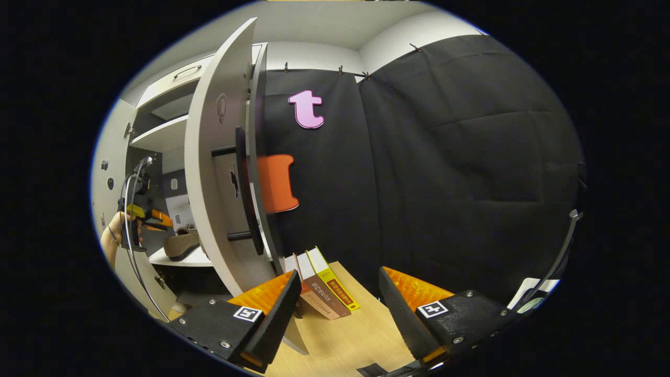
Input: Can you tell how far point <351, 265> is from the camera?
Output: Approximately 97.2 centimetres.
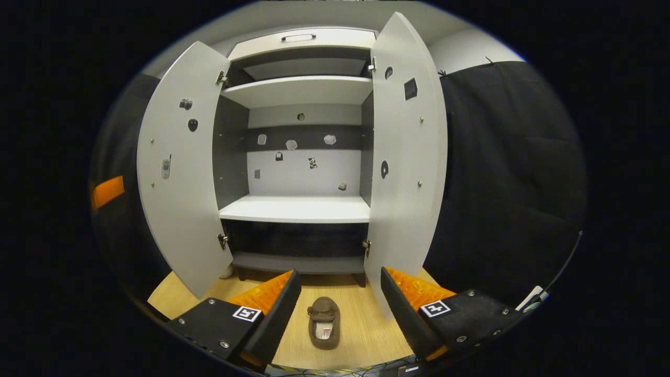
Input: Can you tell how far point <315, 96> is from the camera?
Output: Approximately 50.9 centimetres.
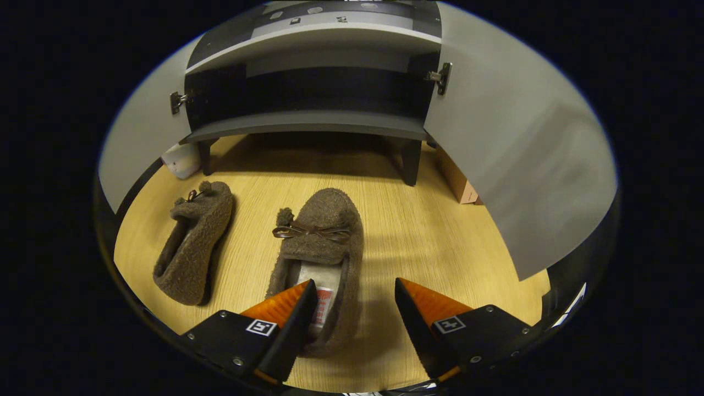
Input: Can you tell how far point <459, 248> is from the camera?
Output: Approximately 24.2 centimetres.
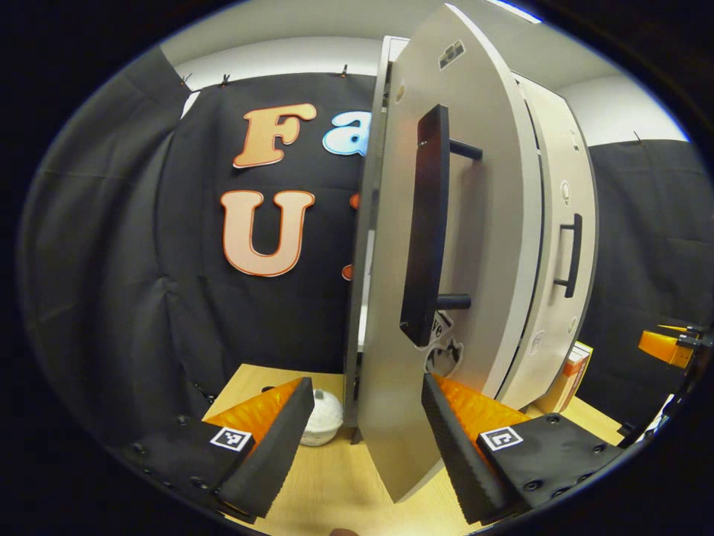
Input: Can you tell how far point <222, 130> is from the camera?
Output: Approximately 64.7 centimetres.
